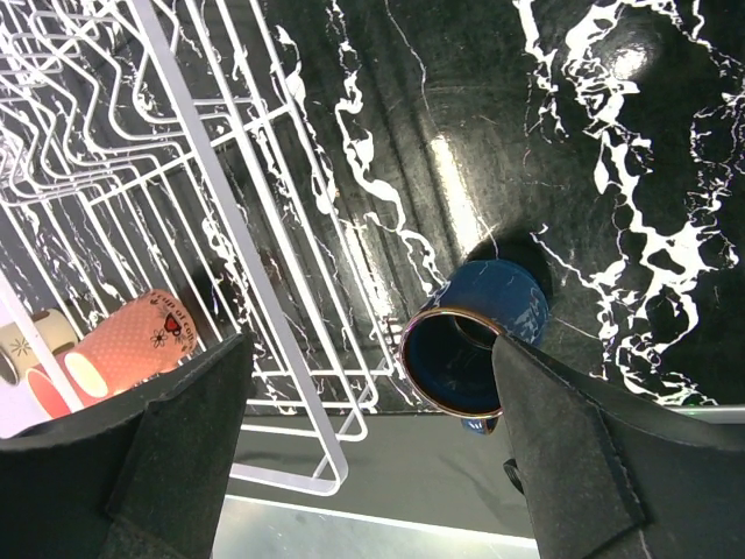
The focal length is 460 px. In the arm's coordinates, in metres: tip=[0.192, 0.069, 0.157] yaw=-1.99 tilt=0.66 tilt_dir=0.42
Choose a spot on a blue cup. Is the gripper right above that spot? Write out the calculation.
Blue cup: at (490, 299)
Spot straight below the gripper: (500, 221)
Error right in the picture ≈ 0.014 m (measured parallel to the ground, though from here the point appears left of the landing spot)
Error up in the picture ≈ -0.020 m
Picture right, in the arm's axes = (cos(yaw), sin(yaw)) = (cos(-1.99), sin(-1.99)) = (-0.407, -0.913)
Picture up, in the arm's axes = (-sin(yaw), cos(yaw)) = (0.913, -0.407)
Move = error right × picture right + error up × picture up = 0.014 × (-0.407, -0.913) + (-0.020) × (0.913, -0.407) = (-0.024, -0.005) m
New position = tip + move = (0.192, 0.069) + (-0.024, -0.005) = (0.168, 0.064) m
Distance to move = √((-0.024)² + (-0.005)²) = 0.025 m
Lined up (within 0.02 m)? 0.025 ≥ 0.02, so no
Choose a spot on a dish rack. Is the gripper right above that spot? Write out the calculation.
Dish rack: at (151, 165)
Spot straight below the gripper: (500, 221)
Error right in the picture ≈ -0.305 m
Error up in the picture ≈ 0.006 m
Picture right, in the arm's axes = (cos(yaw), sin(yaw)) = (cos(-1.99), sin(-1.99)) = (-0.407, -0.913)
Picture up, in the arm's axes = (-sin(yaw), cos(yaw)) = (0.913, -0.407)
Move = error right × picture right + error up × picture up = -0.305 × (-0.407, -0.913) + 0.006 × (0.913, -0.407) = (0.130, 0.276) m
New position = tip + move = (0.192, 0.069) + (0.130, 0.276) = (0.322, 0.345) m
Distance to move = √(0.130² + 0.276²) = 0.305 m
Lined up (within 0.02 m)? 0.305 ≥ 0.02, so no
